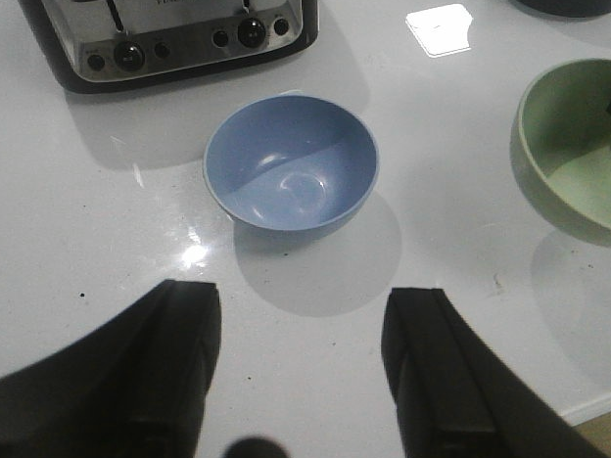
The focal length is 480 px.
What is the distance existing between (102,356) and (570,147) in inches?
15.22

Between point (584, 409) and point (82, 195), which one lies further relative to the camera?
point (82, 195)

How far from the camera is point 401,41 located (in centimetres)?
52.0

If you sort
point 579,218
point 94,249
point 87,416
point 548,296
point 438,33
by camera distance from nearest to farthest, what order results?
point 87,416 < point 579,218 < point 548,296 < point 94,249 < point 438,33

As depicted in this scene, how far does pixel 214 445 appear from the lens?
31.3cm

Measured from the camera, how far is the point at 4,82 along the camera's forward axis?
496mm

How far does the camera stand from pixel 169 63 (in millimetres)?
451

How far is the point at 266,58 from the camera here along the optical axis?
48.1 cm

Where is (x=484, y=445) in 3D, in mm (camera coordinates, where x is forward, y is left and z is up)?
(74, -27, -32)

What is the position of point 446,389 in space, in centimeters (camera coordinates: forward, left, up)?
(8.1, -2.3, -2.7)

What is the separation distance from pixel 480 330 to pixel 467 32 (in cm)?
34.3

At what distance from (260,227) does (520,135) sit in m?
0.180

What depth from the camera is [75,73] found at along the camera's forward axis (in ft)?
1.436

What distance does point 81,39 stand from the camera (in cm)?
41.9

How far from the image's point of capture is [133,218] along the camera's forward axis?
0.404 metres

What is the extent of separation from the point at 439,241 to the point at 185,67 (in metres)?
0.287

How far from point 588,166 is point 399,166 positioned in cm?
14.6

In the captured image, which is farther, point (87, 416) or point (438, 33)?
point (438, 33)

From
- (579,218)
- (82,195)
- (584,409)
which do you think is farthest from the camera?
(82,195)

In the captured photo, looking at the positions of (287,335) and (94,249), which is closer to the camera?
(287,335)

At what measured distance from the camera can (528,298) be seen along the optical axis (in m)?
0.361

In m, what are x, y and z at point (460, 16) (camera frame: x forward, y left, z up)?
(0.540, -0.177, 0.243)

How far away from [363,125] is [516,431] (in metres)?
0.327
